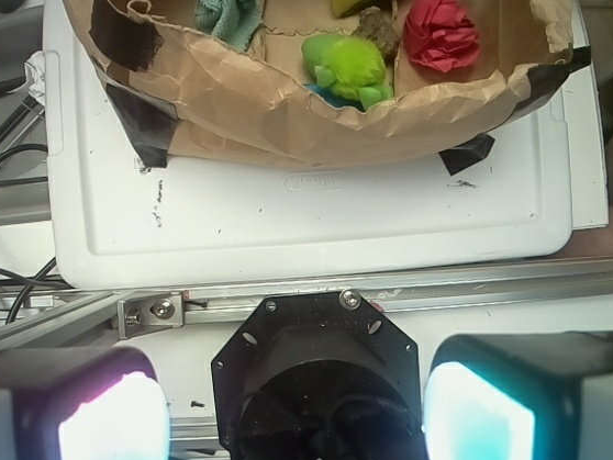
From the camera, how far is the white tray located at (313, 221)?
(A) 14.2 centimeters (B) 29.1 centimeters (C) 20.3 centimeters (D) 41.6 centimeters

(B)

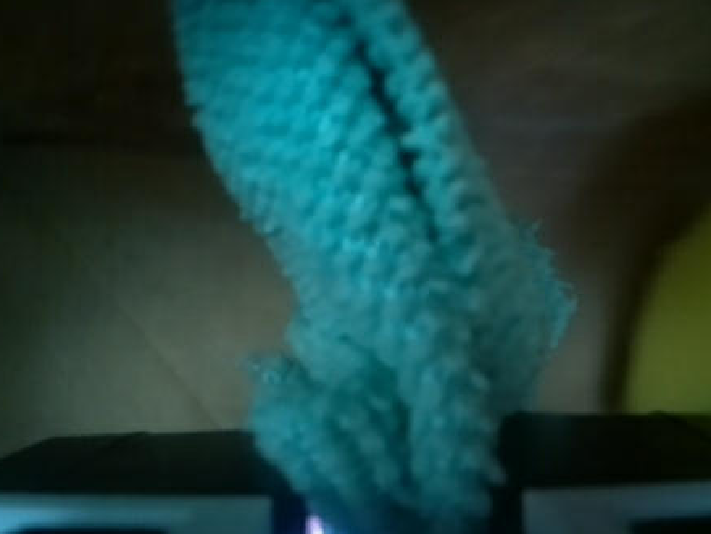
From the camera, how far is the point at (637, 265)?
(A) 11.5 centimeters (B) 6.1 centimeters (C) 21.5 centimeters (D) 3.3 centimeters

(A)

